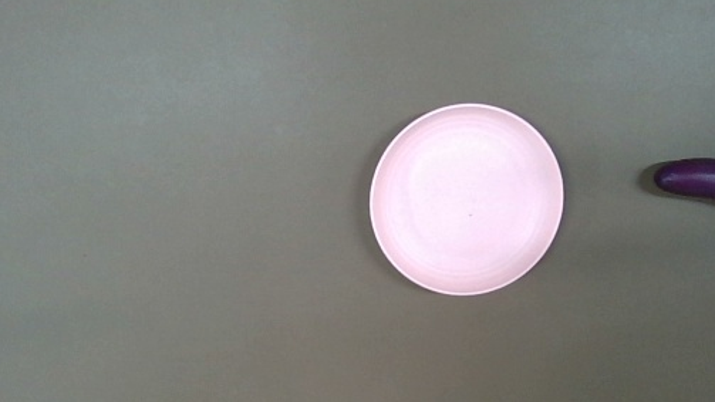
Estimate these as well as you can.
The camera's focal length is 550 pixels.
Query: What's the pink plate's width?
A: 20 cm B: 42 cm C: 9 cm
Result: A: 20 cm
Query: Guess how far the pink plate is from the lens.
A: 29 cm B: 58 cm C: 15 cm D: 114 cm
Result: B: 58 cm
